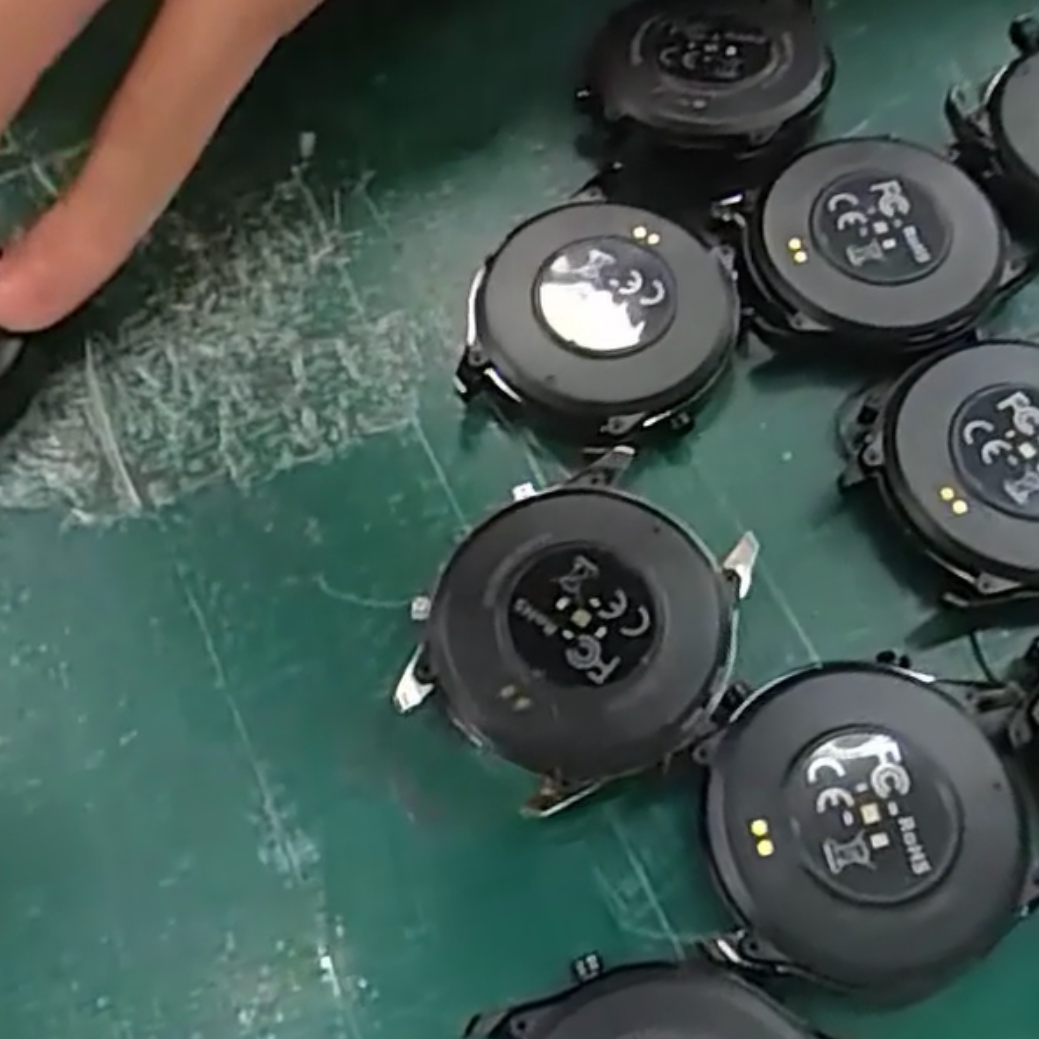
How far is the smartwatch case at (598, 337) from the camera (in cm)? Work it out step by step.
Endpoints: (466, 317), (742, 317)
Actual size ≈ 4.8 cm
Size in pixels = 742 - 466 = 276 px
Focal length ≈ 1130 px
Distance from the camera = focal length · actual size / size in pixels = 1130 · 4.8 / 276 = 19.7 cm
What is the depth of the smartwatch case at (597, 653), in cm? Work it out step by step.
Endpoints: (751, 534), (524, 814)
Actual size ≈ 5.5 cm
Size in pixels = √((751 - 524)² + (814 - 534)²) = 360 px
Distance from the camera = focal length · actual size / size in pixels = 1130 · 5.5 / 360 = 17.3 cm
